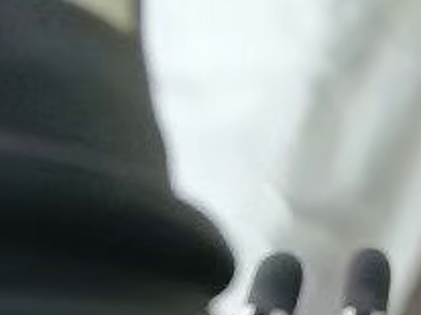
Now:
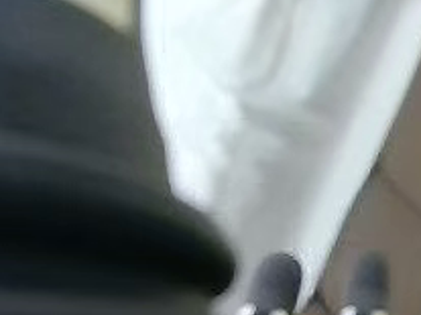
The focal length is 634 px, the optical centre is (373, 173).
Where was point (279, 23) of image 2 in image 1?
[329, 118]
